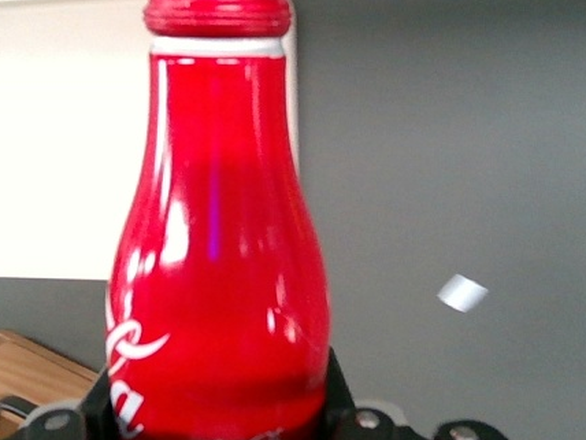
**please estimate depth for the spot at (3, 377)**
Around 47.2 centimetres

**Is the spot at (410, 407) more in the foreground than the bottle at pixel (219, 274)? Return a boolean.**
False

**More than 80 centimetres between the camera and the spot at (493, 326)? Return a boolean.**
False

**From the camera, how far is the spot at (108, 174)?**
Around 48.1 centimetres

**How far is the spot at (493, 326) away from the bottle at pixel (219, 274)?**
Around 42.6 centimetres

